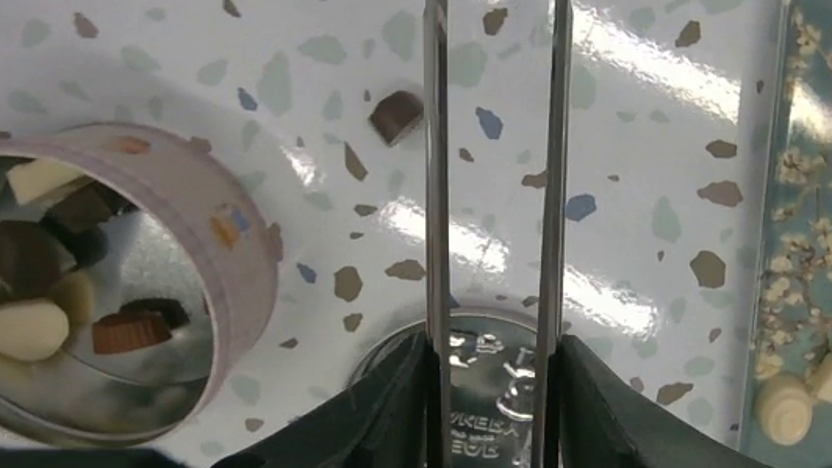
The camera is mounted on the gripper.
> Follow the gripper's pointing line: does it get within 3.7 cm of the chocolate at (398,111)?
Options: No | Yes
No
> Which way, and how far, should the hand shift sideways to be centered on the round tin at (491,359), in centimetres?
Left: 0.2 cm
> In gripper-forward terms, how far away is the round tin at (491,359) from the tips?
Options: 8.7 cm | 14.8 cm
8.7 cm
